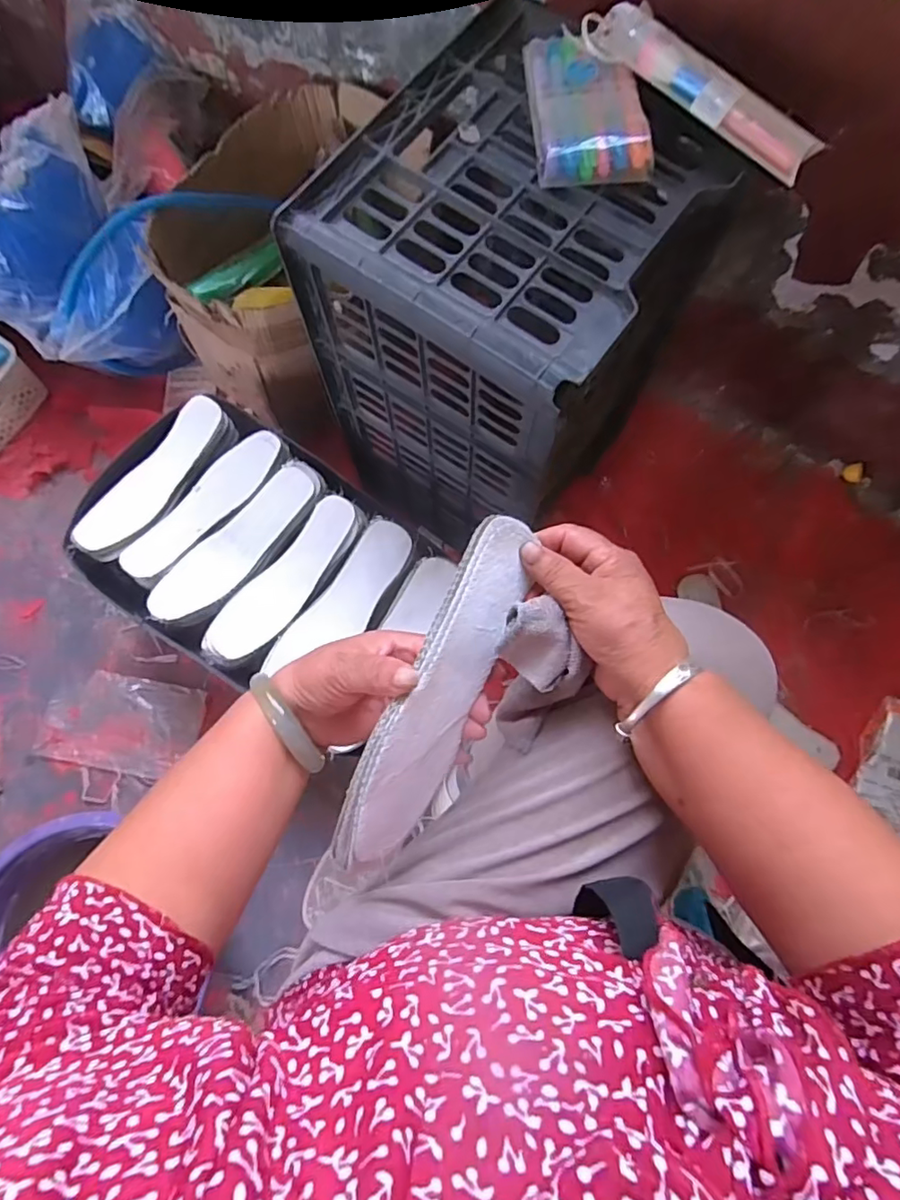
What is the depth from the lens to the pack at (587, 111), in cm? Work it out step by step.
Opposite edges: (568, 34), (568, 187)
Real size across the line of sight ≈ 12.3 cm
Size in pixels = 187 − 34 = 153 px
Focal length ≈ 570 px
Distance from the camera = focal length × real size / size in pixels = 570 × 12.3 / 153 = 45.8 cm
